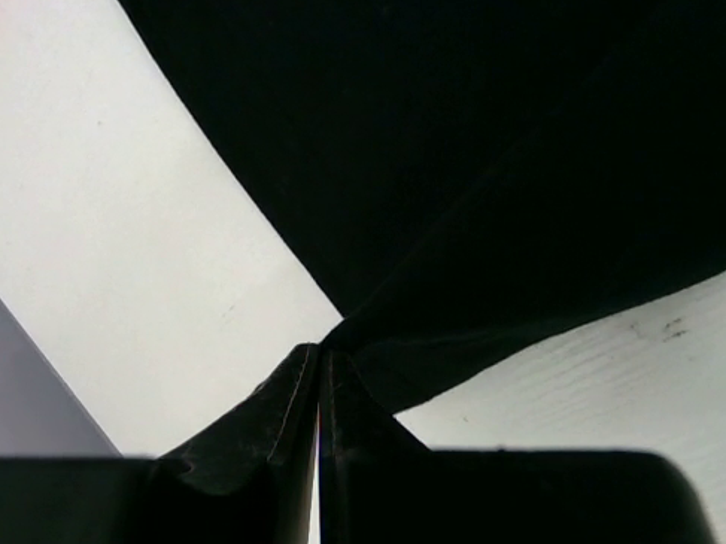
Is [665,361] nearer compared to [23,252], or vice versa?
[665,361]

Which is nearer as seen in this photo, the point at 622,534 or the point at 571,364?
the point at 622,534

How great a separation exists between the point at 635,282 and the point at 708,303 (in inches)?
0.98

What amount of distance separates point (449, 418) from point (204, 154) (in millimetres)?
150

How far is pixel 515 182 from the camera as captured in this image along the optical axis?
0.632 feet

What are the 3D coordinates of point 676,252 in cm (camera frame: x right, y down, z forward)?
(9.5, -0.6, 18.0)

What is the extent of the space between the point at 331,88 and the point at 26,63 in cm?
15.8

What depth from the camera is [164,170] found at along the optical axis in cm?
25.4

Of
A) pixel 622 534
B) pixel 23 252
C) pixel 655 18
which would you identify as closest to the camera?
pixel 622 534

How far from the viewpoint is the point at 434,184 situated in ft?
0.677

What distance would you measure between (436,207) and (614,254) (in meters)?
0.061

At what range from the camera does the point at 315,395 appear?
110 millimetres

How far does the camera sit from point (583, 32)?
17.5cm

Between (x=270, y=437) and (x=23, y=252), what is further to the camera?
(x=23, y=252)

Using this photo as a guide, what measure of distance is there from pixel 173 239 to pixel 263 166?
64 mm

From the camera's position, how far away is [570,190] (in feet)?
0.610

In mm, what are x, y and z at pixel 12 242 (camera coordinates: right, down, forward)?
(-191, -16, 309)

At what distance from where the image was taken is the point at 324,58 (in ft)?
0.681

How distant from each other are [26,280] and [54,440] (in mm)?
113

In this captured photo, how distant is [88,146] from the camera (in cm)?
26.6

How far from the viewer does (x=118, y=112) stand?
0.254 m

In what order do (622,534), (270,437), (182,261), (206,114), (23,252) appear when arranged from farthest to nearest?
1. (23,252)
2. (182,261)
3. (206,114)
4. (270,437)
5. (622,534)

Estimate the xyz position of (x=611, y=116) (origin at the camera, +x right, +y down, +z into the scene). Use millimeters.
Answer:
(74, -46, 177)
